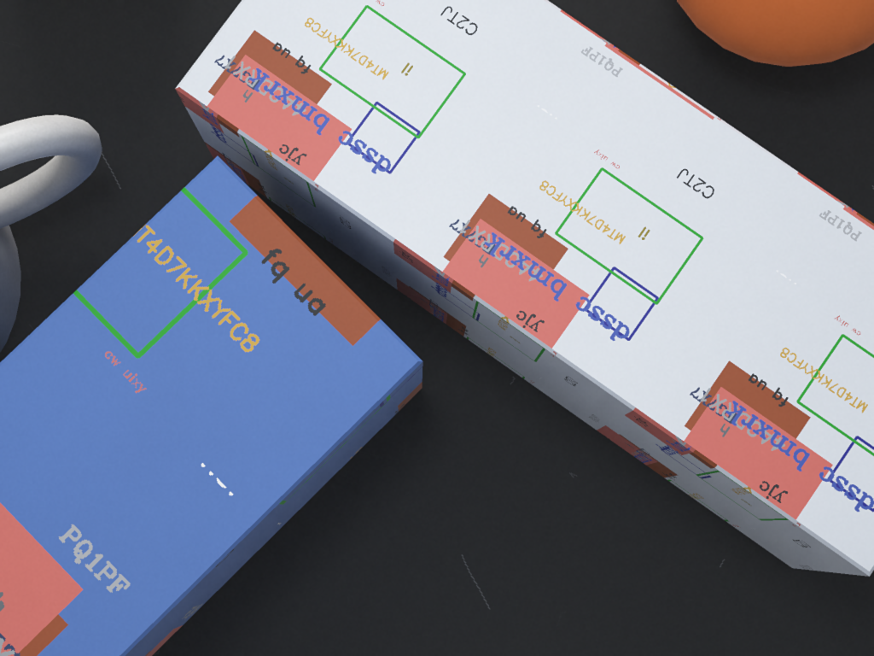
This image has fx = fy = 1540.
<question>What's the z-distance of point column 538, row 286 from the camera?</question>
<answer>0.36 meters</answer>
<question>What's the z-distance of point column 803, row 343 from the camera?</question>
<answer>0.36 meters</answer>
<question>What's the z-distance of point column 674, row 175 from the camera?</question>
<answer>0.36 meters</answer>
<question>What's the z-distance of point column 364, row 269 from the camera?</question>
<answer>0.43 meters</answer>
<question>What's the z-distance of point column 563, row 56 from the camera?</question>
<answer>0.37 meters</answer>
